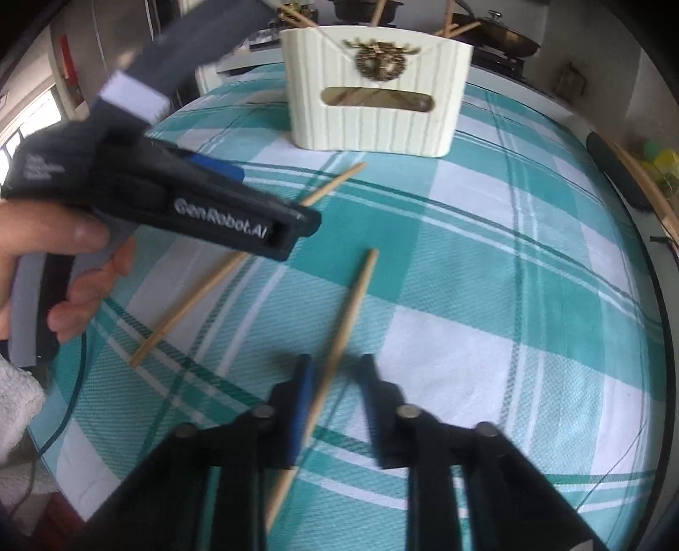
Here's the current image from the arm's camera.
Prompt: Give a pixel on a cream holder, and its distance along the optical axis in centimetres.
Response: (378, 119), 19.0 cm

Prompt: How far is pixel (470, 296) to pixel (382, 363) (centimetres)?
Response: 6.9 cm

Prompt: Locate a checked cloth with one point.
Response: (531, 254)

